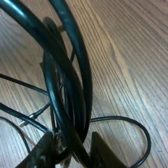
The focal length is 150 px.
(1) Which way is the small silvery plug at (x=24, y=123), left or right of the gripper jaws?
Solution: left
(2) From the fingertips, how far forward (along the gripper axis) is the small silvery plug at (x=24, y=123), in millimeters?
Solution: 158
